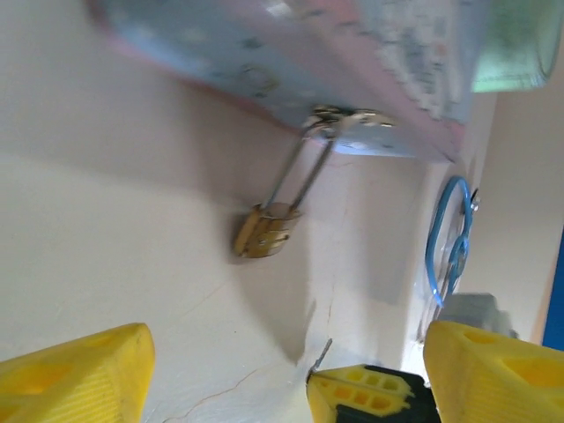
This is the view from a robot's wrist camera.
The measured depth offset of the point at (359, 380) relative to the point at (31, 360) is 150 mm.
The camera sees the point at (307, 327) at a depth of 237 mm.
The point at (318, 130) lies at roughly 148 mm from the camera.
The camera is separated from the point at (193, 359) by 163 mm.
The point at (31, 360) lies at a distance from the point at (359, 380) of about 196 mm.
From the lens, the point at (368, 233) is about 288 mm away.
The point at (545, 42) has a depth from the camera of 316 mm.
